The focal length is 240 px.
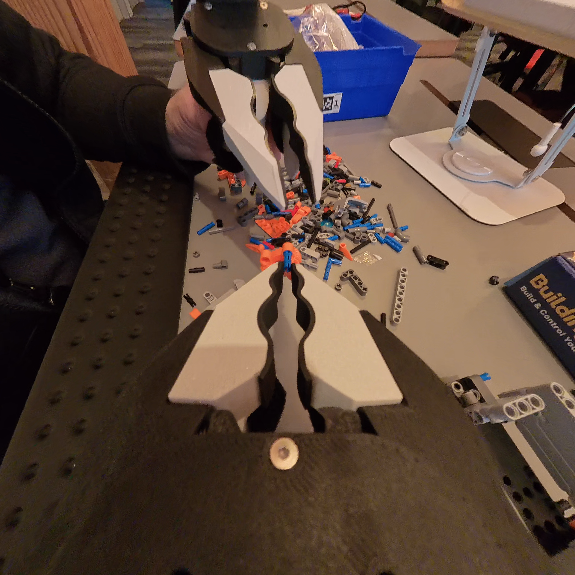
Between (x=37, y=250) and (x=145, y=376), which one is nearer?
(x=145, y=376)

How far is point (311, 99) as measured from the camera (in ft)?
0.552

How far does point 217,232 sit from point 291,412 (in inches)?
8.43

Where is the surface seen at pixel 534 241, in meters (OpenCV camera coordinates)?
(0.306, -0.057, 0.300)

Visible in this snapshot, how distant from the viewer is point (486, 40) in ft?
0.979

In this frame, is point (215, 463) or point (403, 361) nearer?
point (215, 463)

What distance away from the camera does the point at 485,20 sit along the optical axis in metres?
0.272

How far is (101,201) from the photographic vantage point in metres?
0.317

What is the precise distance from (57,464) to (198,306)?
0.140 meters

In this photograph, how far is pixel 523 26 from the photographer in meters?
0.246

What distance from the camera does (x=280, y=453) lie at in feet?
0.169

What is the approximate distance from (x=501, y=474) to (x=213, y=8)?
1.195 feet

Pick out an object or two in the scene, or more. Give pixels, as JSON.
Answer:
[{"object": "blue pin", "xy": [287, 258]}]

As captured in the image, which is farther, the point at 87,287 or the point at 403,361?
the point at 87,287

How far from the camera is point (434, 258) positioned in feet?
0.889

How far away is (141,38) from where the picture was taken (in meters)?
3.123

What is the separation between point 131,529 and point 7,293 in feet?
0.862

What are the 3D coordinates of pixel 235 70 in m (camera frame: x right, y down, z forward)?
(-0.036, -0.150, 0.167)
